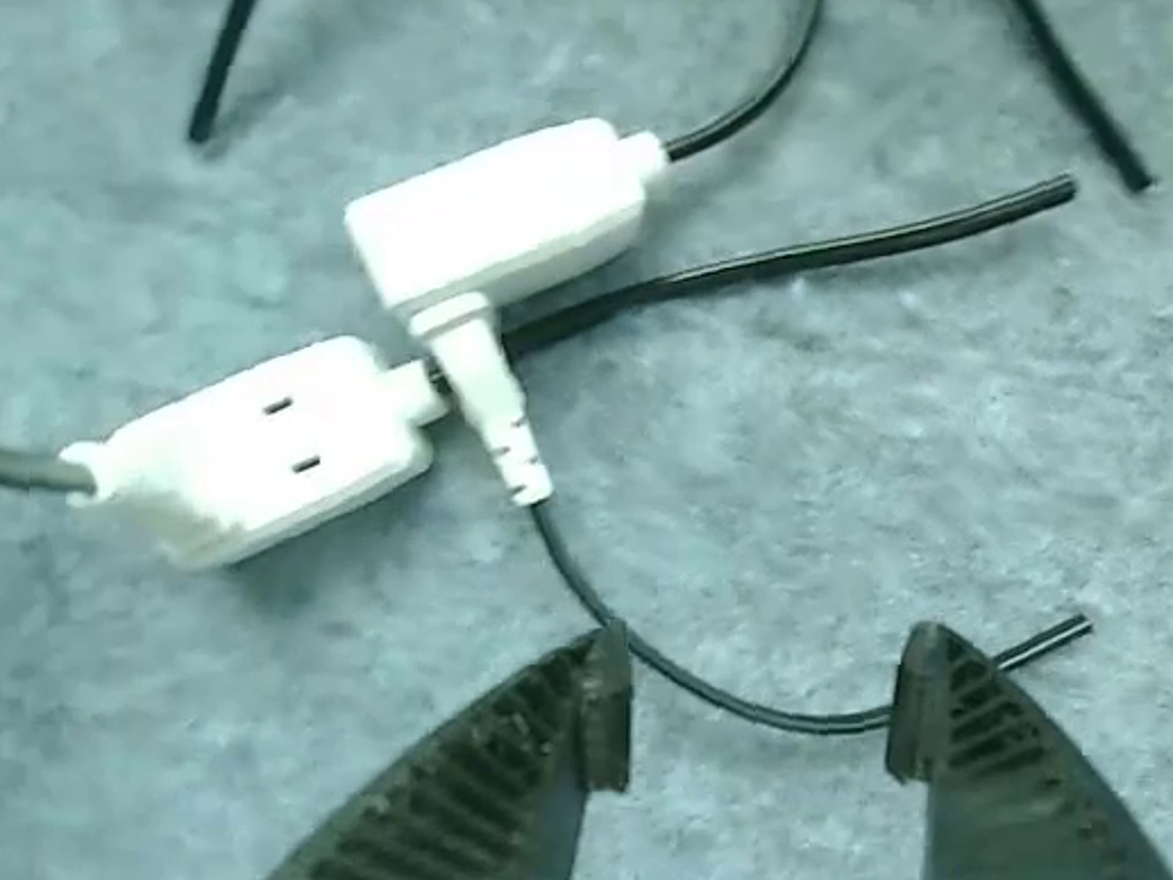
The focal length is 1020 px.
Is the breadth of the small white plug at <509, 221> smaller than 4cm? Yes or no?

yes

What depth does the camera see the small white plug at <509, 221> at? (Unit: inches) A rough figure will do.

7in

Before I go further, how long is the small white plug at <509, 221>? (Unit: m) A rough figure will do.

0.05m

